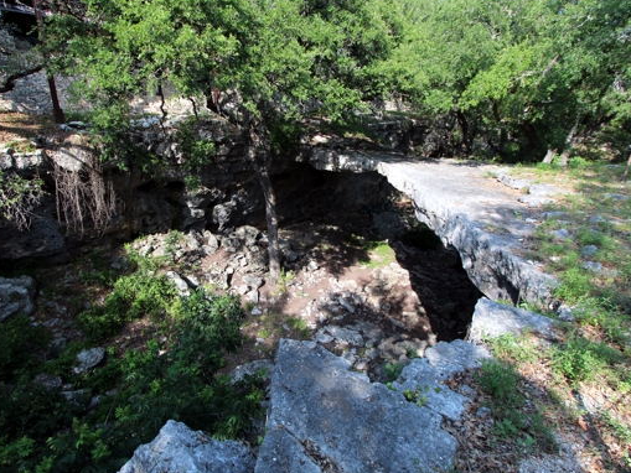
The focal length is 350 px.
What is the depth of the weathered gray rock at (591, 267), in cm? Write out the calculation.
Endpoints: (581, 264), (604, 269)
Real size ≈ 33.9 cm
Apparent size = √((604 - 581)² + (269 - 264)²) = 24 px
Depth = focal length · real size / apparent size = 350 · 33.9 / 24 = 494.4 cm
